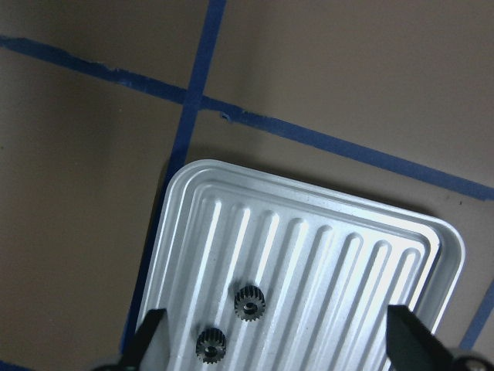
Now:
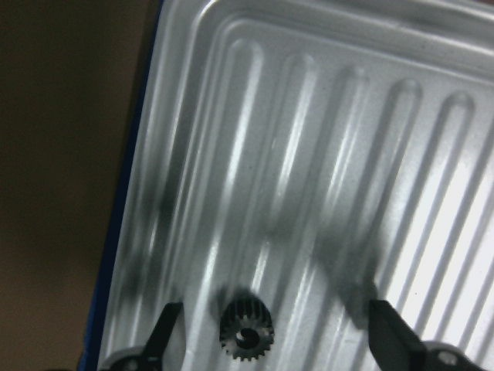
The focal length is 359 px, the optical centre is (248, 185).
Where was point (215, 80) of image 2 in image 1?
[195, 214]
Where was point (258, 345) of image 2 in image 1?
[216, 355]
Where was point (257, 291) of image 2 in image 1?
[218, 324]
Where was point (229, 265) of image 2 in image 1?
[202, 310]
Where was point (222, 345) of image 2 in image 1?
[197, 355]
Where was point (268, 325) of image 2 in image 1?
[222, 345]
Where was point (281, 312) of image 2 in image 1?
[231, 336]
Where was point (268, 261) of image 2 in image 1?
[224, 309]
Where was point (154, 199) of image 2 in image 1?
[161, 274]
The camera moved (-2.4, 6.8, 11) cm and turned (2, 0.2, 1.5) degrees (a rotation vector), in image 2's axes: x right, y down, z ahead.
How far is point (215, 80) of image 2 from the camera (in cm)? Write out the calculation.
Match in image 1: (195, 214)
Lens distortion: small
Corrected for the turn = (195, 214) rotated by (-2, -0.2, -1.5) degrees = (194, 228)
Disparity in y = 228 - 80 = 148 px
Pixels from centre = 228 - 185 = 43 px
Depth = (focal length * move down - pixels from centre * move ahead) / disparity = (359 * 6.8 - 43 * 11) / 148 = (2441.2 - 473) / 148 = 1968.2 / 148 = 13.3 cm
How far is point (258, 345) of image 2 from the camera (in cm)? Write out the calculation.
Match in image 1: (216, 355)
Lens distortion: small
Corrected for the turn = (216, 355) rotated by (-2, -0.2, -1.5) degrees = (219, 371)
Disparity in x = 219 - 258 = -39 px
Pixels from centre = 219 - 248 = -29 px
Depth = (focal length * move right - pixels from centre * move ahead) / disparity = (359 * (-2.4) - (-29) * 11) / (-39) = (-861.6 - (-319)) / (-39) = -542.6 / (-39) = 13.9 cm
